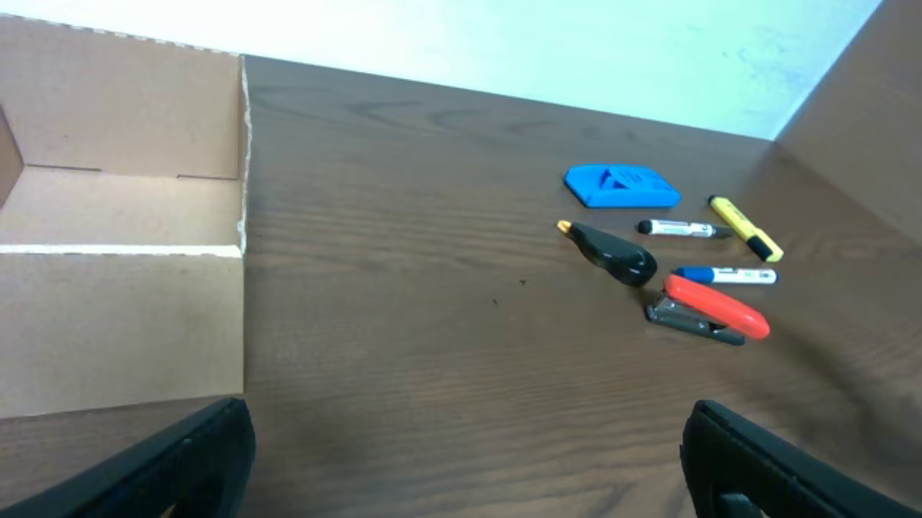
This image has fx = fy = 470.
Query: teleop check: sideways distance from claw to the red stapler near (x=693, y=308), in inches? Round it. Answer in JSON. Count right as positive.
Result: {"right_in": 7}
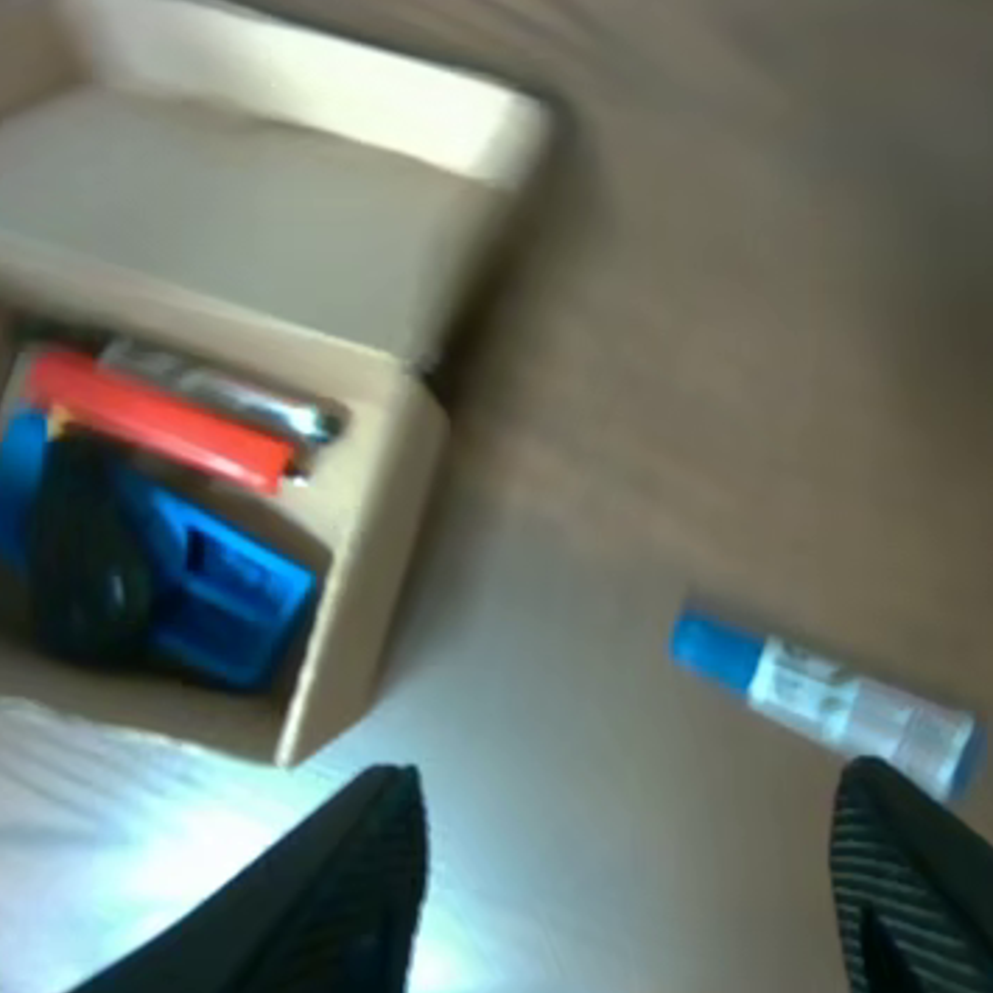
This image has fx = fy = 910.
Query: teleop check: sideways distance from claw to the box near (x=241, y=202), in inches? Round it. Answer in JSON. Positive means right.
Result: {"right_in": -6}
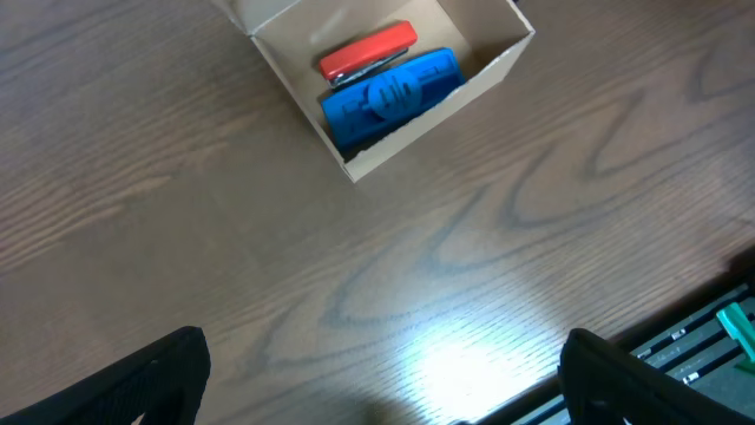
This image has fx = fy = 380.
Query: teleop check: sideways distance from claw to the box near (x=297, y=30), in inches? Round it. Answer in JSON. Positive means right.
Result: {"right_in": -3}
